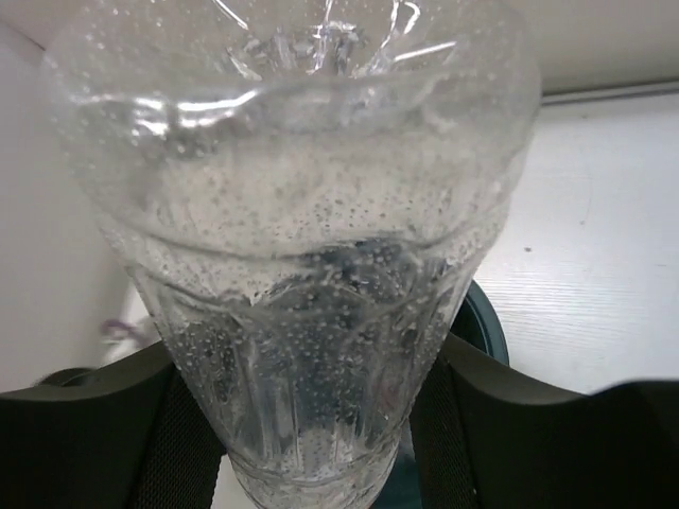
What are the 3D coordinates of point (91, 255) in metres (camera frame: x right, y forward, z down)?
(-0.474, 0.788, -0.011)

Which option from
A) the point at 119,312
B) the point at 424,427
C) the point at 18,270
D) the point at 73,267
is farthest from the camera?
the point at 119,312

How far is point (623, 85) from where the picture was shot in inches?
21.85

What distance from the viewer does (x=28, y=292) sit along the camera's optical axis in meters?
0.688

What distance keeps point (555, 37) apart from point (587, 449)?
23.67 inches

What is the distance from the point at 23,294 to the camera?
2.242 feet

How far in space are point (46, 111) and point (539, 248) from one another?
806 mm

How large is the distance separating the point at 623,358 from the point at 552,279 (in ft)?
0.383

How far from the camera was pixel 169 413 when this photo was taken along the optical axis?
0.081m

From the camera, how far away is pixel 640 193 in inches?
20.06

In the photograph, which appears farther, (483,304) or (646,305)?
(646,305)

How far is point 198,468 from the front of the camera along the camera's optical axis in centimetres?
9.8

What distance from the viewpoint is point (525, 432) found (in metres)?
0.048

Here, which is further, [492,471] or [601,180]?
[601,180]

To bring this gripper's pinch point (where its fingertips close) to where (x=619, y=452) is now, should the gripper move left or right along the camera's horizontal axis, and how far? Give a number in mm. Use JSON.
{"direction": "right", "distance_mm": 31}

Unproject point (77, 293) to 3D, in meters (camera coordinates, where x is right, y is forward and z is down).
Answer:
(-0.489, 0.768, 0.060)

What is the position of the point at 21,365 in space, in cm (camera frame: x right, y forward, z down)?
(-53.3, 68.8, 17.5)

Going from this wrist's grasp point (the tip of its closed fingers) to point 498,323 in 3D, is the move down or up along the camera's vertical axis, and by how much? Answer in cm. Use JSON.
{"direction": "down", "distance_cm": 3.0}

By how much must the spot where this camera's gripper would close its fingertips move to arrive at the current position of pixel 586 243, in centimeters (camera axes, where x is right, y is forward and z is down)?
(31.5, 36.8, -3.9)

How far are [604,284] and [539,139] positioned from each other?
21.9 cm

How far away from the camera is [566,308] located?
50.5 centimetres

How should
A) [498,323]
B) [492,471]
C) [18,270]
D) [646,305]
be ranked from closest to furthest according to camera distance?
[492,471] < [498,323] < [646,305] < [18,270]

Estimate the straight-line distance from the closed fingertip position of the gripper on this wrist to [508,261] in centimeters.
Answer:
45.9

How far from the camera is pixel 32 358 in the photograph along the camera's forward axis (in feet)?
2.308

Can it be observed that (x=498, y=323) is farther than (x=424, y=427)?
Yes

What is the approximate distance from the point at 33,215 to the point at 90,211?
0.339 feet

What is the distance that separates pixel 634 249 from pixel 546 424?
0.560 meters
